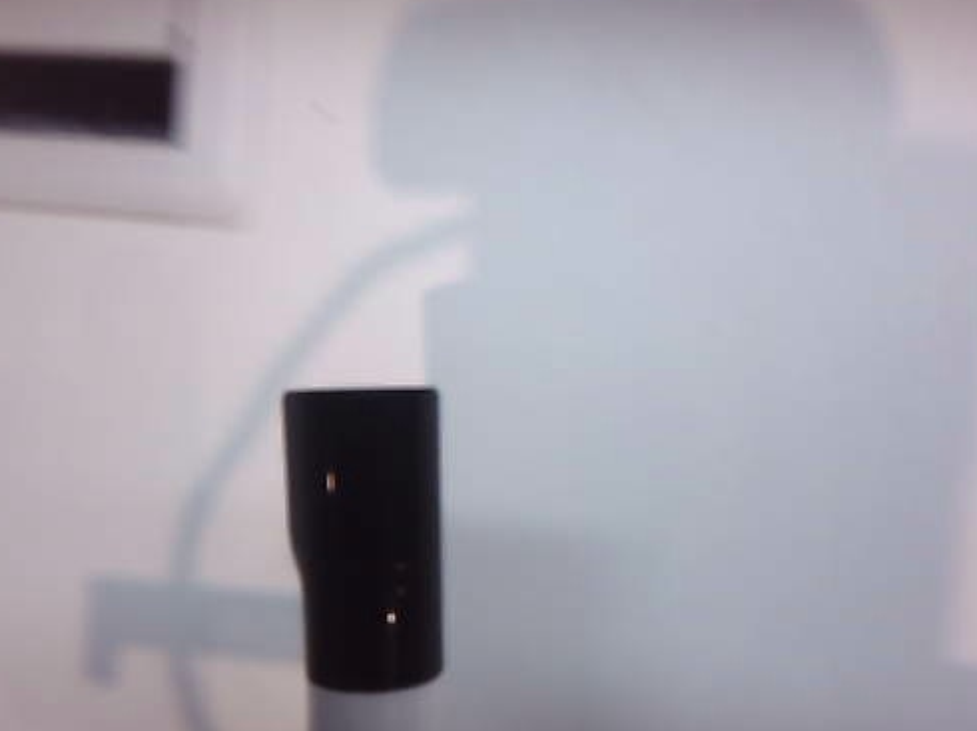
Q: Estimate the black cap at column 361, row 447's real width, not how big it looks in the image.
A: About 14 mm
